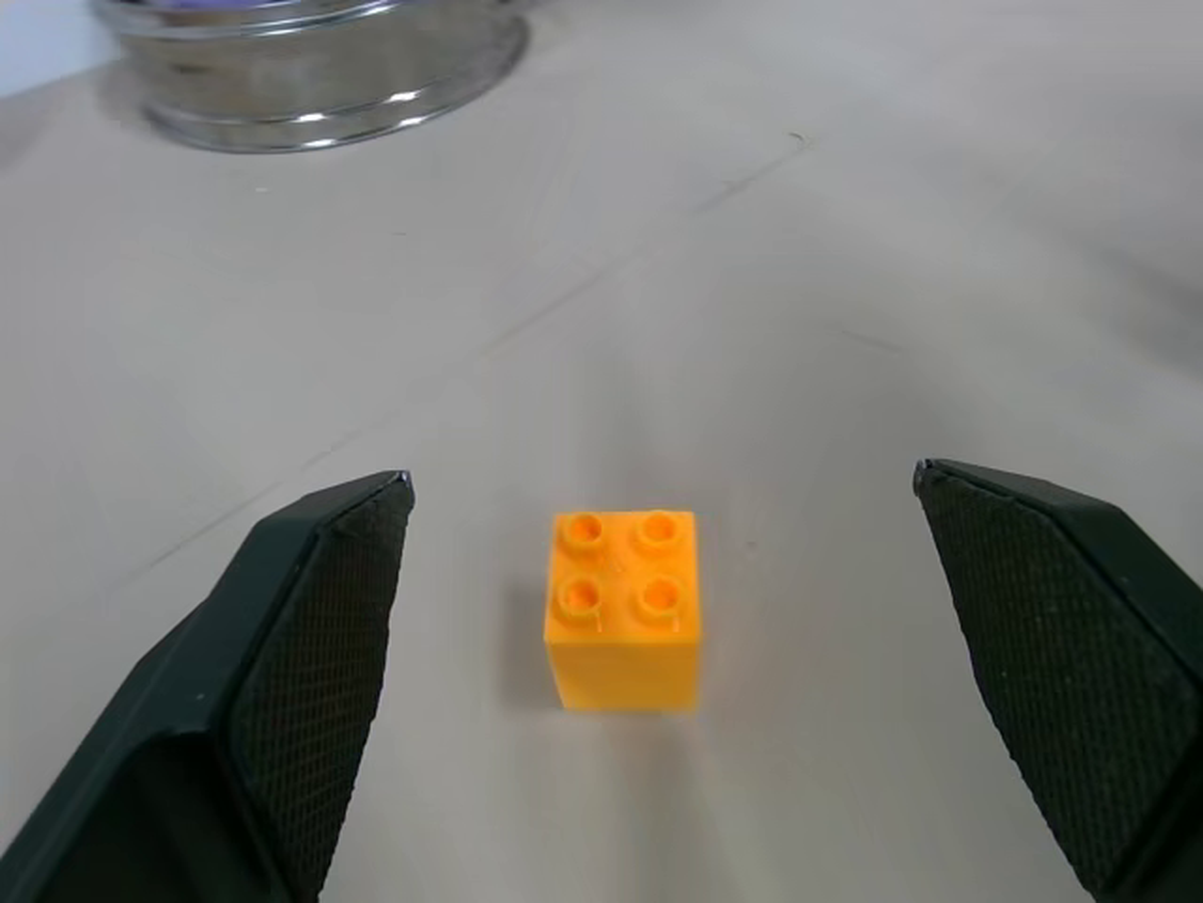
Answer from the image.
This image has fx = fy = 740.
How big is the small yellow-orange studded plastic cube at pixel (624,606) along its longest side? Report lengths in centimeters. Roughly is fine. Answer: Roughly 5 cm.
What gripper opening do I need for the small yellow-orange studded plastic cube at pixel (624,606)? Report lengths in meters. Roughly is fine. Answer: Roughly 0.03 m.
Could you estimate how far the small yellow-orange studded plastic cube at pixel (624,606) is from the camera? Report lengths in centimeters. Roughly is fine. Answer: Roughly 15 cm.
